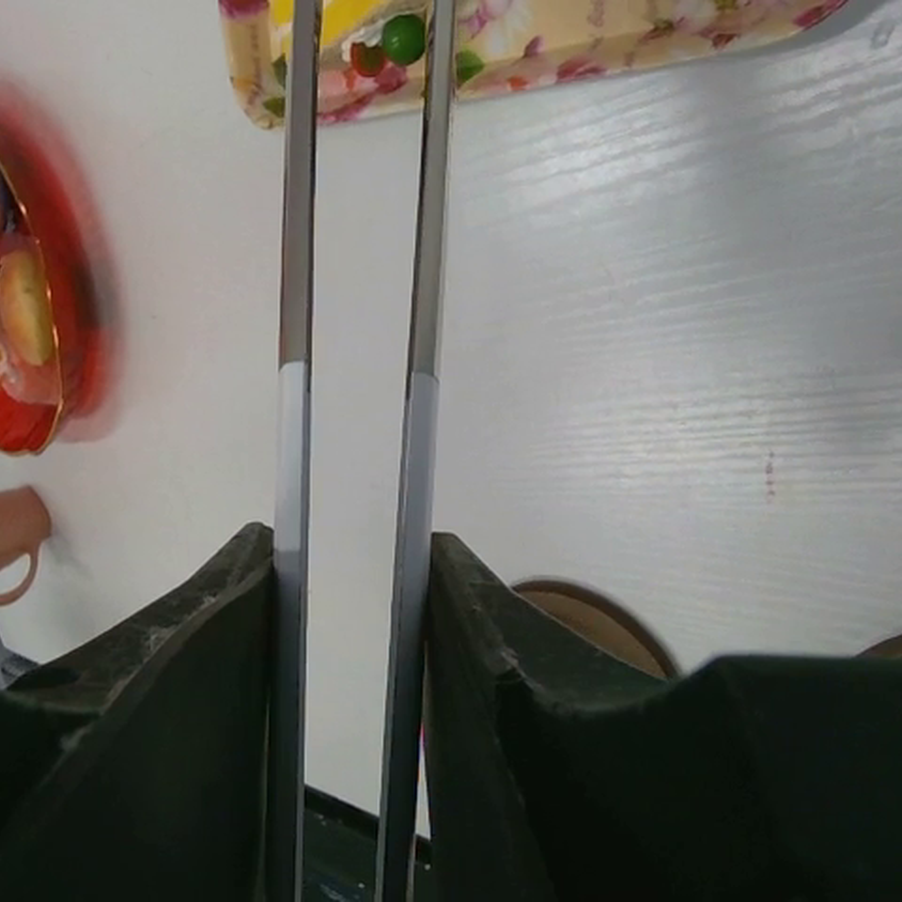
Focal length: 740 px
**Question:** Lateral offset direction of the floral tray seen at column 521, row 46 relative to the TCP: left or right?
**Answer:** right

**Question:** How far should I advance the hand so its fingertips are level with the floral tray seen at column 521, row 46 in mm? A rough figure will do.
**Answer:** approx. 148 millimeters

